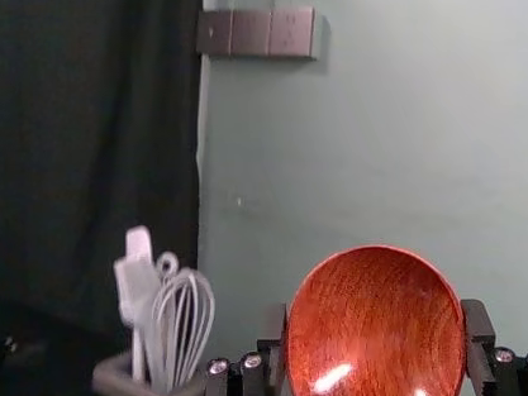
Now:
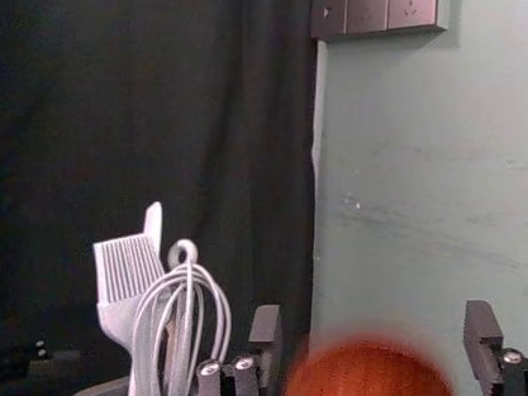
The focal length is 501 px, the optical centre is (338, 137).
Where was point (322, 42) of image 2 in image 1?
[205, 56]
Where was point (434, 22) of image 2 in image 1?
[309, 53]
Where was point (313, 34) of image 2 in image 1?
[198, 49]
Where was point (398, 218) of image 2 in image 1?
[275, 212]
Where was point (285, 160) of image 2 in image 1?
[172, 163]
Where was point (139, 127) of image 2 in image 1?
[32, 136]
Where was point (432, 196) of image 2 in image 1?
[304, 195]
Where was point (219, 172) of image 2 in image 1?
[110, 176]
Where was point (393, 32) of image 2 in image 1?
[273, 57]
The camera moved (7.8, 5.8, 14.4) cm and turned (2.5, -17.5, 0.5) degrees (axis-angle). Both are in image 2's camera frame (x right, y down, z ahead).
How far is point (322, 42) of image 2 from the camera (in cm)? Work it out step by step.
Same point in image 1: (205, 56)
Lens distortion: small
With the camera's turn undone = (205, 56) rotated by (-2.5, 17.5, -0.5) degrees = (361, 81)
Disparity in x = 361 - 322 = 39 px
Pixels from centre = 361 - 338 = 23 px
Depth = (focal length * move right - pixels from centre * move ahead) / disparity = (501 * 7.8 - 23 * 14.4) / 39 = (3907.8 - 331.2) / 39 = 3576.6 / 39 = 91.7 cm
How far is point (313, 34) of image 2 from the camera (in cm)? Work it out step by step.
Same point in image 1: (198, 49)
Lens distortion: small
With the camera's turn undone = (198, 49) rotated by (-2.5, 17.5, -0.5) degrees = (354, 75)
Disparity in x = 354 - 313 = 41 px
Pixels from centre = 354 - 338 = 16 px
Depth = (focal length * move right - pixels from centre * move ahead) / disparity = (501 * 7.8 - 16 * 14.4) / 41 = (3907.8 - 230.4) / 41 = 3677.4 / 41 = 89.7 cm
